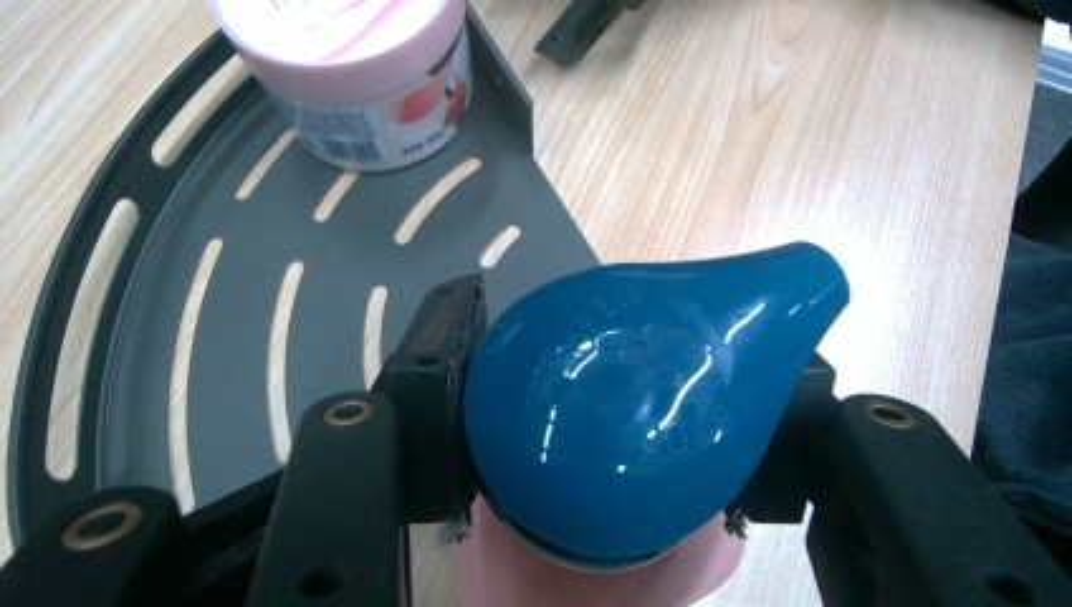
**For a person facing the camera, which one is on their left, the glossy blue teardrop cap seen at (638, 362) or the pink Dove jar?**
The glossy blue teardrop cap.

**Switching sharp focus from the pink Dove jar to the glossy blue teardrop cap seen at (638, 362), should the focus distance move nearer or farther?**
Nearer.

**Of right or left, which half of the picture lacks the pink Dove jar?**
Right.

